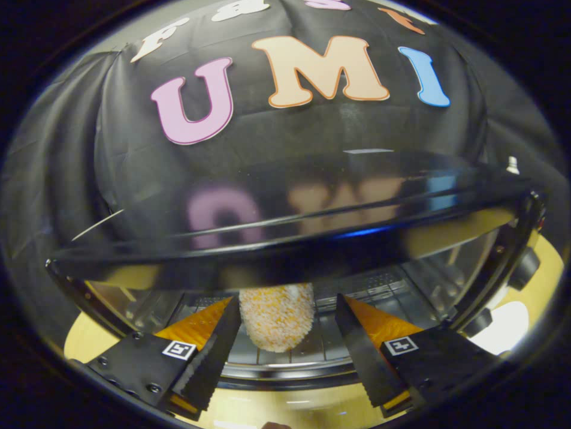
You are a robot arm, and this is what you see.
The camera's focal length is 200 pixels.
Depth to the point at 362,119, please.
45.6 cm.
What distance is the point at 254,137 from the camera at?
48.2 cm or so.
What's the as-the-crow-flies distance from the point at 218,363 to the point at 193,147?
About 57.1 cm, straight-line.
